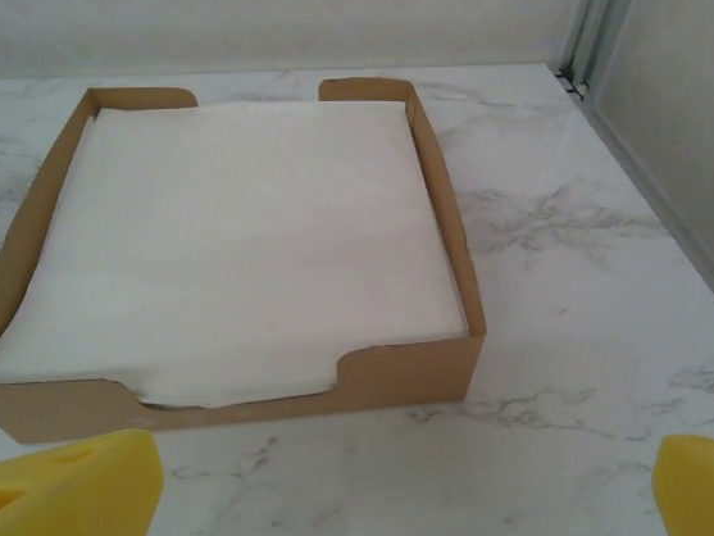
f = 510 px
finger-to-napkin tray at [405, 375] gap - 0.127 m
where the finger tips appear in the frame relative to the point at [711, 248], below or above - below
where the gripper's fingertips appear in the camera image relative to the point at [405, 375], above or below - below
